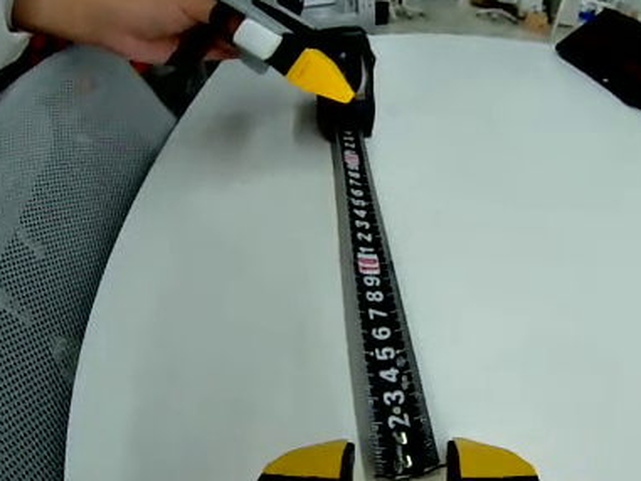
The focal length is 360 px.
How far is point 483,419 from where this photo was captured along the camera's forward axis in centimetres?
12.6

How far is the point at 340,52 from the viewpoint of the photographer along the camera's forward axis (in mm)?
258

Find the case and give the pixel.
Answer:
(352, 71)

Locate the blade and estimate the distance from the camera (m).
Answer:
[374,290], 0.170 m

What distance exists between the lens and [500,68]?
388 mm

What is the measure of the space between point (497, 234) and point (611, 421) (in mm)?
127

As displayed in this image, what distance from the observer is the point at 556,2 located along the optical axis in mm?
2854

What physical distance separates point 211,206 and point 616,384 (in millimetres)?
276

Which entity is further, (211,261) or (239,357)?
(211,261)

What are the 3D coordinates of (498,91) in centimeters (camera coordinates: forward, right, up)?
(33.4, 18.7, 17.0)

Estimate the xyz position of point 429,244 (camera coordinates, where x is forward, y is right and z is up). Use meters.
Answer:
(0.197, 0.062, -0.002)

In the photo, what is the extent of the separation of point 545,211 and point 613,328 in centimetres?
9.4

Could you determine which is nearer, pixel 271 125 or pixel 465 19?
pixel 271 125

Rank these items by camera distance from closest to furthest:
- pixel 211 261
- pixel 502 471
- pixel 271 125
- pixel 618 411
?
pixel 502 471, pixel 618 411, pixel 211 261, pixel 271 125

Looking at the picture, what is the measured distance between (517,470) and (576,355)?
0.325 ft

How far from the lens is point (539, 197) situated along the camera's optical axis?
21.2cm

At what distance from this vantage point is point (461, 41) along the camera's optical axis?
1.573 ft

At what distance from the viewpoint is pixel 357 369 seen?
0.501 ft

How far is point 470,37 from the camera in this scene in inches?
19.46
